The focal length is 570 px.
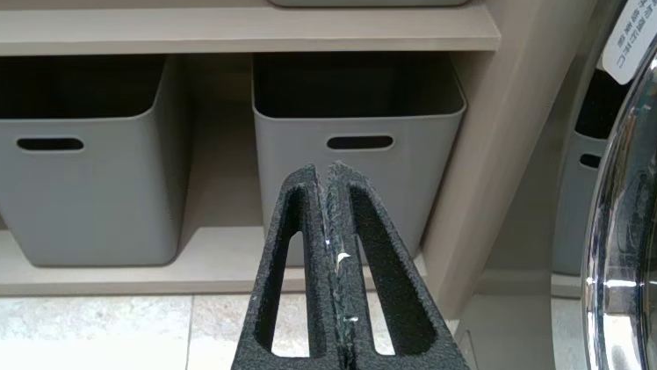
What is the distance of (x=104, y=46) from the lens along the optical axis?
0.569 meters

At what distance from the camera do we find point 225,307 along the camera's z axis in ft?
2.852

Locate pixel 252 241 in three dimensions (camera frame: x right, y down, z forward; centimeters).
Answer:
(-12.6, 9.0, 91.3)

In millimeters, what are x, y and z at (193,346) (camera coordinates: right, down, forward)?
(-200, 237, 814)

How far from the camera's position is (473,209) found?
71.9 cm

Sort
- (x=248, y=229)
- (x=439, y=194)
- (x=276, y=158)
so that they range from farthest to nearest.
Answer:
1. (x=248, y=229)
2. (x=439, y=194)
3. (x=276, y=158)

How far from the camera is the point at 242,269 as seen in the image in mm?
878

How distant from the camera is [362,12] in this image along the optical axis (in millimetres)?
630

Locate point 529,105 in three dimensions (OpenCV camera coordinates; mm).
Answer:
(203, -81, 604)

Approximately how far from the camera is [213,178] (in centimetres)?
100.6

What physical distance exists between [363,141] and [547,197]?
9.83 inches

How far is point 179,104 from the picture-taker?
0.832 meters

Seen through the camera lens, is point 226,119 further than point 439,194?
Yes

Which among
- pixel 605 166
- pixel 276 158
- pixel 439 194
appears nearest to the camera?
pixel 605 166

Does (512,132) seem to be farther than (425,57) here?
No

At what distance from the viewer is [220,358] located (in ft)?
2.642

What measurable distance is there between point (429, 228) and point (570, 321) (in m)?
0.408

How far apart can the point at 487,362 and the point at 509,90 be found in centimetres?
28.5

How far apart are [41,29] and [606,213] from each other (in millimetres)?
553

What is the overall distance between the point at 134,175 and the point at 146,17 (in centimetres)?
20.9

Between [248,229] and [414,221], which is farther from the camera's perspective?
[248,229]

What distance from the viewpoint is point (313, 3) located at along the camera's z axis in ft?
2.041

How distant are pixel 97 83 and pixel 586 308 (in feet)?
2.461
